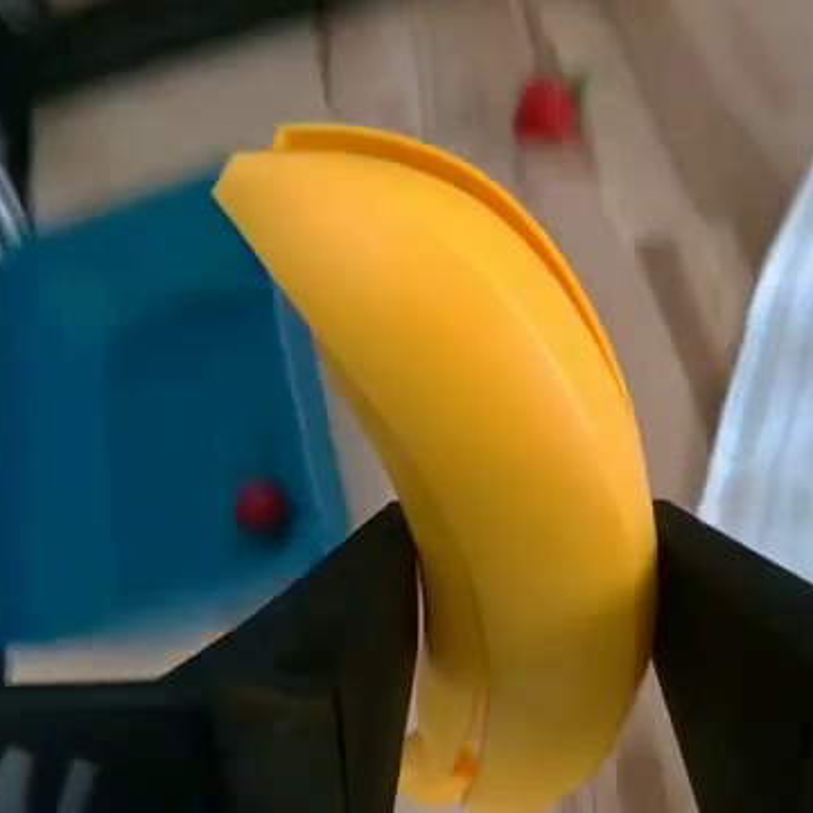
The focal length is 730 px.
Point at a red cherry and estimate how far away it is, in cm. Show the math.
Position in the image: (547, 114)
Endpoints: (518, 109), (577, 109)
Size in the image = 577 − 518 = 59 px
True size ≈ 3.0 cm
Depth = focal length × true size / size in the image = 730 × 3.0 / 59 = 37.1 cm
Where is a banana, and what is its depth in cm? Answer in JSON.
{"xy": [416, 267], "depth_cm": 7.9}
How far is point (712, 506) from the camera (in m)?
0.287
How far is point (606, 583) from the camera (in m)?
0.085
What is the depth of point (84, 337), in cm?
36.0
